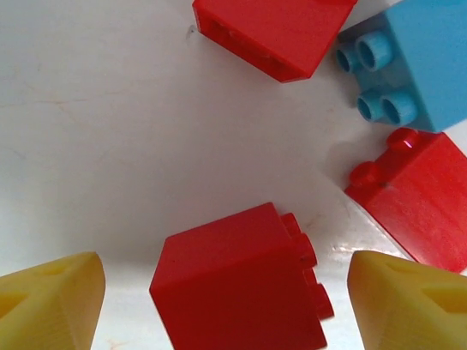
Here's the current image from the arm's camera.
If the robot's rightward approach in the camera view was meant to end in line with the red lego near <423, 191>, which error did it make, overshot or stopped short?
stopped short
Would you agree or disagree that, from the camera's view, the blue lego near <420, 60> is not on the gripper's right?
disagree
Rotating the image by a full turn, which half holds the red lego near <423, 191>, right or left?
right
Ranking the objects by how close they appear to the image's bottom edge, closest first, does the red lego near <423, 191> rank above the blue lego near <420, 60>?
yes
